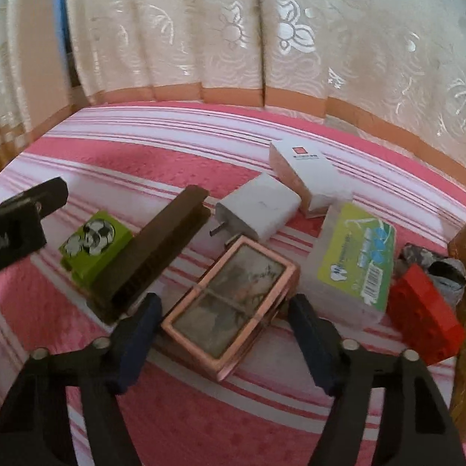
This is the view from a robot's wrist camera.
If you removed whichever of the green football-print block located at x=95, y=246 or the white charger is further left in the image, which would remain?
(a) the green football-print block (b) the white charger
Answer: b
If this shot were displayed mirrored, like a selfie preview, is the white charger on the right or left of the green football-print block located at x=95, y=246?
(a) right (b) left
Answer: b
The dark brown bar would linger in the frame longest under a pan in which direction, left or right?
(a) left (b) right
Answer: a
